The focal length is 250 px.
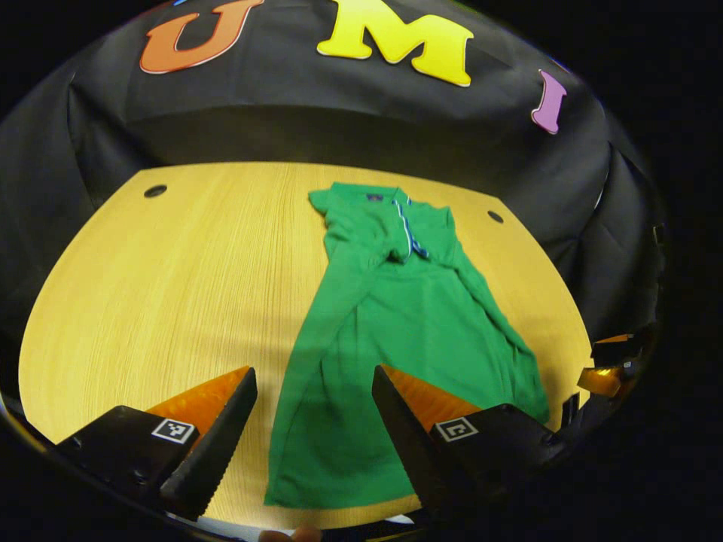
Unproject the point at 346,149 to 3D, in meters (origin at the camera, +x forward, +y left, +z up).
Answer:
(0.484, 0.021, 0.313)

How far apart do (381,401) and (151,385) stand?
0.658 ft

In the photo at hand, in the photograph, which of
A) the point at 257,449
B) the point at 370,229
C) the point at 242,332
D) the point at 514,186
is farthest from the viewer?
the point at 514,186

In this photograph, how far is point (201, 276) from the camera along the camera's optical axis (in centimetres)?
22.5

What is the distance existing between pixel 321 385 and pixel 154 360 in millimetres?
162

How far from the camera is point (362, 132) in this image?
447 millimetres

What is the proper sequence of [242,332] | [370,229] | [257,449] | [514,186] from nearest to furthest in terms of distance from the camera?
[257,449], [242,332], [370,229], [514,186]

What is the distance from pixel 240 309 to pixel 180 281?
0.283 feet

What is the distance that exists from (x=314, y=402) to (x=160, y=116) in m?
0.65

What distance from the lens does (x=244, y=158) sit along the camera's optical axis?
1.476 feet

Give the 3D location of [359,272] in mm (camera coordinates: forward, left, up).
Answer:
(278, 2, -1)

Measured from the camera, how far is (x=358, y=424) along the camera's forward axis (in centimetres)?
16.1

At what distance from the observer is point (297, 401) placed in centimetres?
16.4

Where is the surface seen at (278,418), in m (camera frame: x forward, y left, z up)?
(0.149, 0.059, -0.134)

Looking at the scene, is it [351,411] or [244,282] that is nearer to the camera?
[351,411]

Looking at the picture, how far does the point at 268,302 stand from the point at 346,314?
0.08 m

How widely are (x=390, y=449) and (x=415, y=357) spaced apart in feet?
0.34

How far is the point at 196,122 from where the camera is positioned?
1.069ft

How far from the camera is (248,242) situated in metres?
0.28

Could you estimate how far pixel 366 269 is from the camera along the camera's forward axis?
0.28 m

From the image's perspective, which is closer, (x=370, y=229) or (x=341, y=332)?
(x=341, y=332)

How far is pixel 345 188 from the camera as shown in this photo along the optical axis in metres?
0.42
